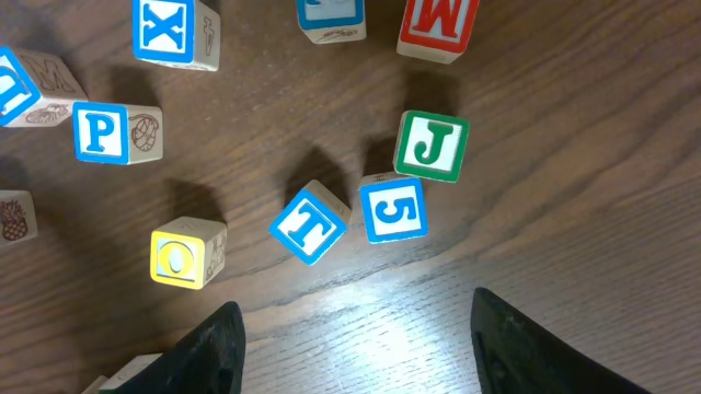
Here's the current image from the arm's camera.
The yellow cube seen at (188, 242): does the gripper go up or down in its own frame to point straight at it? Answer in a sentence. Go down.
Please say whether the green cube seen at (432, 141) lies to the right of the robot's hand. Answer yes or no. yes
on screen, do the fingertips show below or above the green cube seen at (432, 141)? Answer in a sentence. In the photo, the fingertips are below the green cube seen at (432, 141).
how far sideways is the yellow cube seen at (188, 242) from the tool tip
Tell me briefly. Should be 8.4 cm to the left.
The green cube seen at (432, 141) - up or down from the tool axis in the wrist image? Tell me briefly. Up from the camera's view.
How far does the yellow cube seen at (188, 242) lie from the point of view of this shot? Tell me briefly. 18.8 cm, roughly.
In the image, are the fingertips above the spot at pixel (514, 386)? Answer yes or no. Yes.
